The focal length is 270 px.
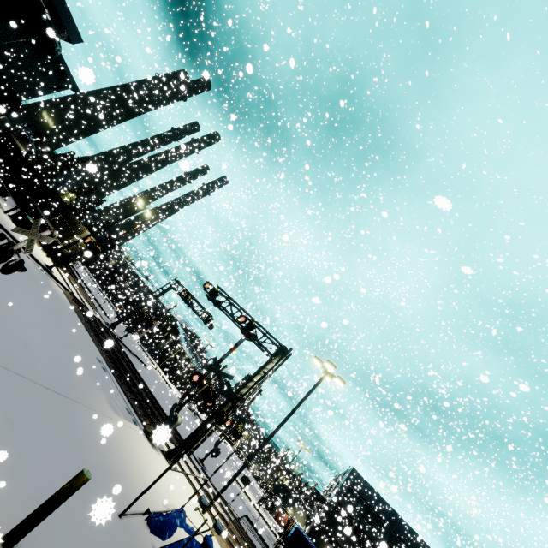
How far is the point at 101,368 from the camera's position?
16.4 metres

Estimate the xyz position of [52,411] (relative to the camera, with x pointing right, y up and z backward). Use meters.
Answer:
(-6.10, -3.79, -7.55)

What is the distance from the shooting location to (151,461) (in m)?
12.0

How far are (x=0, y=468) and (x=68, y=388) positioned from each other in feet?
21.2

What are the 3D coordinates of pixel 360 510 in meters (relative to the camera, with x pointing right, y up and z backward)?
(14.10, -38.42, -44.47)

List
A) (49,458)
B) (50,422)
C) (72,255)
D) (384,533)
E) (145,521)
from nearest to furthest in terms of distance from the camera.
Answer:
1. (49,458)
2. (50,422)
3. (145,521)
4. (72,255)
5. (384,533)

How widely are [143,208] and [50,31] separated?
954 inches

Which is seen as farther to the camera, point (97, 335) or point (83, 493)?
point (97, 335)

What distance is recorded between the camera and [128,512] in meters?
7.45

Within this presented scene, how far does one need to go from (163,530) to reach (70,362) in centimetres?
815

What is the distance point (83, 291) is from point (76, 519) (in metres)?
30.4

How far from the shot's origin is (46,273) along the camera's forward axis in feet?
68.7

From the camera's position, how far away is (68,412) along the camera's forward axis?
8.30 m

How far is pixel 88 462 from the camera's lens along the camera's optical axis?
7387 millimetres

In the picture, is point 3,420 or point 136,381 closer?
point 3,420

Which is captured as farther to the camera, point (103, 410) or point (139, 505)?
point (103, 410)

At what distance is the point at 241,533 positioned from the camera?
16781mm

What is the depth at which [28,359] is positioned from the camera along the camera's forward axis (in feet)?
29.8

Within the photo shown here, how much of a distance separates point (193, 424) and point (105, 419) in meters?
35.8

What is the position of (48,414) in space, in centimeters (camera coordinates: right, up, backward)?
(-596, -372, -724)

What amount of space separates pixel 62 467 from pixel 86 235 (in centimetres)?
2763

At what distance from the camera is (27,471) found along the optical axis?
5.26 metres

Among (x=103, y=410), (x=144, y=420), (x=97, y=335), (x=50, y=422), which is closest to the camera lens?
(x=50, y=422)
